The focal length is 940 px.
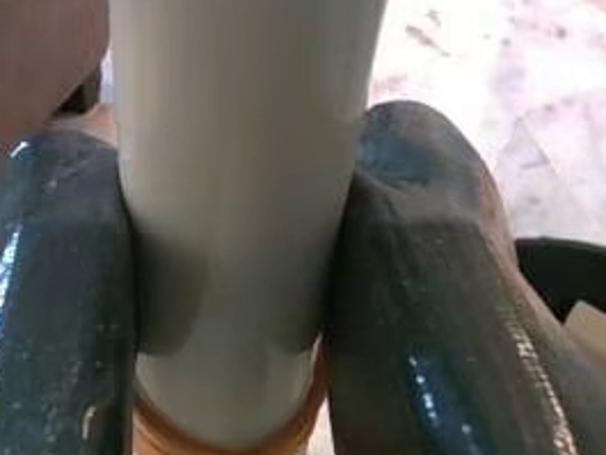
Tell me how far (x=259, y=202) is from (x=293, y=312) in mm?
16

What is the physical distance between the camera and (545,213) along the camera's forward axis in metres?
1.26

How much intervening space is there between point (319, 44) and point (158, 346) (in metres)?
0.04

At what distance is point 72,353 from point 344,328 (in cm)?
2.6

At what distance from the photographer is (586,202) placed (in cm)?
127.8

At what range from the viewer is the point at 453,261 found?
73 mm

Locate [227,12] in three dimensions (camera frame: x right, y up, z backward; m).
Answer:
(-0.005, 0.015, -0.063)

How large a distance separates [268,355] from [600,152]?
4.371ft

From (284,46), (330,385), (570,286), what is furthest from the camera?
(570,286)

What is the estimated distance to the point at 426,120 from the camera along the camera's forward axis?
9.6 cm

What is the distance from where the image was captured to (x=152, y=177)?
0.254ft

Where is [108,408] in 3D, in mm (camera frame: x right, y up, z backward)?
(-13, -12, -64)

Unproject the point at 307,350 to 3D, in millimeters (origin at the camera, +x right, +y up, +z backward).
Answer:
(0, -12, -96)

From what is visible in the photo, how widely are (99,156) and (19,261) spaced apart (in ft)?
0.07

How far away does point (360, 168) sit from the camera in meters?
0.09

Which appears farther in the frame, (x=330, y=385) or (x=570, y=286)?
(x=570, y=286)

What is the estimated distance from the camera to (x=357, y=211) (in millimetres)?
84

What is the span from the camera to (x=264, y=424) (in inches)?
4.04

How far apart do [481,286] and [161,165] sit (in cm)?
2.6

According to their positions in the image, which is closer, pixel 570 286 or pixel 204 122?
pixel 204 122

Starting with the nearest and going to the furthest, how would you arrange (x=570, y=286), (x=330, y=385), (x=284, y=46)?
(x=284, y=46)
(x=330, y=385)
(x=570, y=286)

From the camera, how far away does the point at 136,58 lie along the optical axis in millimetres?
70
